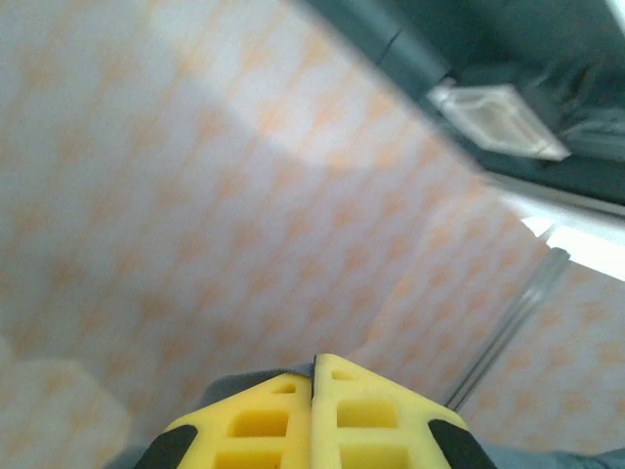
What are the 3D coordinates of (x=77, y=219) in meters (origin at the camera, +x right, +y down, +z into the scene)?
(-0.336, -0.024, 0.557)

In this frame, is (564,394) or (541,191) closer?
(564,394)

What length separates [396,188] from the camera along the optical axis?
2.376ft

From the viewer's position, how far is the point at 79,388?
2.123ft

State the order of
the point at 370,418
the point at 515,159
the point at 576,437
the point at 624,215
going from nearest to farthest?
the point at 370,418, the point at 576,437, the point at 624,215, the point at 515,159

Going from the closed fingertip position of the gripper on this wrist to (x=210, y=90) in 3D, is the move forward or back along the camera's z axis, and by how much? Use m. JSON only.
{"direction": "forward", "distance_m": 0.465}

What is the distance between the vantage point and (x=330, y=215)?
0.697m

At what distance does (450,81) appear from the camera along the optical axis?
10.934ft

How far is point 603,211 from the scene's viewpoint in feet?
10.148

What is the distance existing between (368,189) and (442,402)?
62.9cm

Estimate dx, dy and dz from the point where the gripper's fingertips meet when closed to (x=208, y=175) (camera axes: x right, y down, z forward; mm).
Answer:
(-156, -129, 507)

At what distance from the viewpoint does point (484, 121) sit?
10.952 feet

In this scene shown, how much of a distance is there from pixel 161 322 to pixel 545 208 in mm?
3776

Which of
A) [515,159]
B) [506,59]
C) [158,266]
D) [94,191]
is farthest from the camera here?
[515,159]

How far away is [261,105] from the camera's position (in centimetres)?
59.0

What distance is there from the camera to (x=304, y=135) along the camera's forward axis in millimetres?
629

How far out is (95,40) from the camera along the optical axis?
19.38 inches

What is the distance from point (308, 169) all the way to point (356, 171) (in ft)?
0.303

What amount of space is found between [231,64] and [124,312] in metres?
0.426

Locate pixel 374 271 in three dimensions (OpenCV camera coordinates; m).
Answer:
(0.134, 0.072, 0.774)

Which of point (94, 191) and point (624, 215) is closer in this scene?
point (94, 191)

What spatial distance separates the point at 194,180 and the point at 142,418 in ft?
1.508

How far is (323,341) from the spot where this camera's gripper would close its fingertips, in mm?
722

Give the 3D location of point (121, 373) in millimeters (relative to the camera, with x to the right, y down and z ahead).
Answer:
(-324, 241, 663)

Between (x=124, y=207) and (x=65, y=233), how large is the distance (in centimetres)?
8.9

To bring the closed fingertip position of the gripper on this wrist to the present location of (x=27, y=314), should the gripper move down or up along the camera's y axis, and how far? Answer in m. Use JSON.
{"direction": "down", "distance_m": 0.085}

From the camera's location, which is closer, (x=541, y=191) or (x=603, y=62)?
(x=603, y=62)
